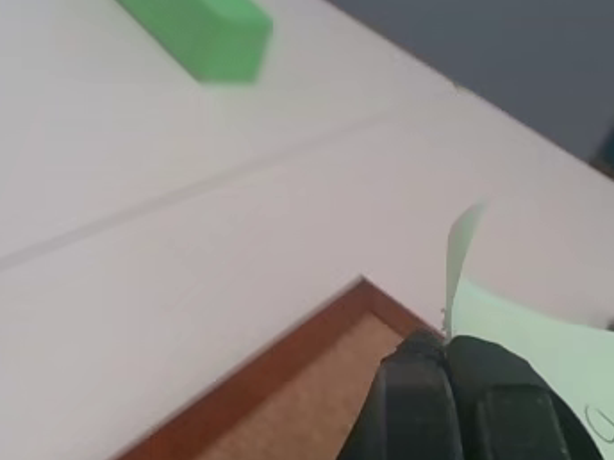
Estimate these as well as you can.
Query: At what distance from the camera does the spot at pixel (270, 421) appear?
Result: 10.0 inches
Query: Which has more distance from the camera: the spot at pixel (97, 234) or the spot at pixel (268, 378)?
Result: the spot at pixel (97, 234)
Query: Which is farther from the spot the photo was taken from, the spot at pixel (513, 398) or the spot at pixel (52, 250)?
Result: the spot at pixel (52, 250)
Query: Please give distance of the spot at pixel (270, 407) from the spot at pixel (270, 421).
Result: 0.3 inches
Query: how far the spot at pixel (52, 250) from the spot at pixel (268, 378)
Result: 4.2 inches
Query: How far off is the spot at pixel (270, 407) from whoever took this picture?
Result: 10.3 inches
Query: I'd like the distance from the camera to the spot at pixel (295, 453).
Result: 9.7 inches
